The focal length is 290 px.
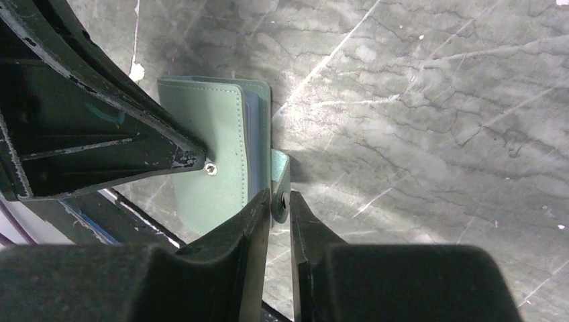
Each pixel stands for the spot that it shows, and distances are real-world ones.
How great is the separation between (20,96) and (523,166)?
21.8cm

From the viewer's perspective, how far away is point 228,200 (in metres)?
0.183

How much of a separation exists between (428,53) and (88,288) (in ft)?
0.477

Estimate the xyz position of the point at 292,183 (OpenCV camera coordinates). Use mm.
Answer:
(2, 15, 188)

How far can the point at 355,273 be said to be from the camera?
0.102 feet

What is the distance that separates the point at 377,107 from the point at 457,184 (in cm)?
5.6

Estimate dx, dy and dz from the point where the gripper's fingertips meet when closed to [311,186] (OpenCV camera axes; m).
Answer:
(0.019, -0.002, 0.034)

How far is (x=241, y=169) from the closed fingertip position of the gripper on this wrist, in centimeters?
3.3

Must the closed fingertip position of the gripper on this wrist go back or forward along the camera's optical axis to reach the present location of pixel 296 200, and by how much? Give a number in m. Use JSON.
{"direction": "back", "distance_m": 0.023}

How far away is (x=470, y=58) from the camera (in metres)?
0.125

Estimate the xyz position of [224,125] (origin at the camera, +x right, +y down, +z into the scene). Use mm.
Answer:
(-37, -19, 163)

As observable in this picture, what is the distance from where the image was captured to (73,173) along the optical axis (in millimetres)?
144

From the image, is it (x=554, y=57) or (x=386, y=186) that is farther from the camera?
(x=386, y=186)

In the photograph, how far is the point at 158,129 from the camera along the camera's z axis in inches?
5.81

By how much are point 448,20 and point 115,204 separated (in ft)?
1.029

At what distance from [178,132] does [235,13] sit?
0.246 feet

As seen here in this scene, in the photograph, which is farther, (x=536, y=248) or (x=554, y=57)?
(x=536, y=248)

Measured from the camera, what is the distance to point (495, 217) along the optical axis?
0.143m

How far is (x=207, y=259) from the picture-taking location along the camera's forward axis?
65 millimetres

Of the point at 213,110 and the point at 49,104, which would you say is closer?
the point at 49,104

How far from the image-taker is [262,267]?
0.377 feet

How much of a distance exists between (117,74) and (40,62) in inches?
1.21

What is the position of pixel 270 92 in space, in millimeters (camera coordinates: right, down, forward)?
(-11, -39, 172)

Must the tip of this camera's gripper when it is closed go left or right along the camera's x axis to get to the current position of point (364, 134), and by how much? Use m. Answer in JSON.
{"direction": "right", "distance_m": 0.046}

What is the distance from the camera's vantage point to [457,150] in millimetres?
140
